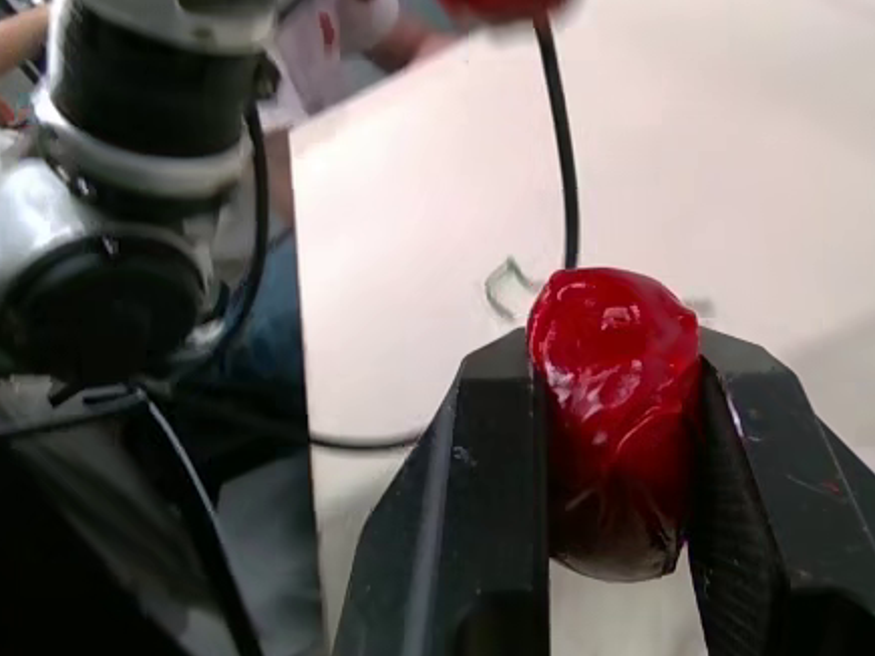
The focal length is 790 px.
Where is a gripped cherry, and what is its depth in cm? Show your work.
Location: (614, 405)
Opposite edges: (614, 268), (614, 580)
Size in pixels = 580 - 268 = 312 px
Real size: about 3.2 cm
Depth = focal length * real size / size in pixels = 790 * 3.2 / 312 = 8.1 cm
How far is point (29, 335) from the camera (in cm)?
25.2
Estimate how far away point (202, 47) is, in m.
0.232
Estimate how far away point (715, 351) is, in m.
0.081
